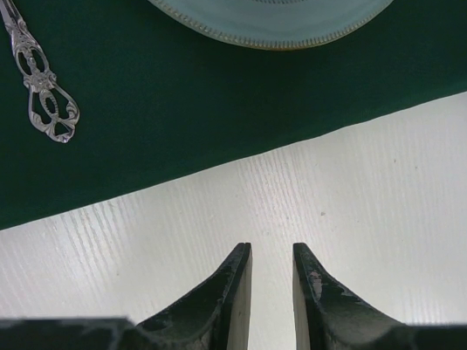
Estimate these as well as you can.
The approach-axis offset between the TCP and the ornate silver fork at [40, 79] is 102mm.
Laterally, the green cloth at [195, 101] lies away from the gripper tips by 47mm left.
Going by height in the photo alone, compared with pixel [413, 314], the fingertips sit higher.
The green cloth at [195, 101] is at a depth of 230mm.
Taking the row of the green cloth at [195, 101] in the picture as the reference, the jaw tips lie below it.
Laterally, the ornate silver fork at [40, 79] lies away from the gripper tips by 127mm left.
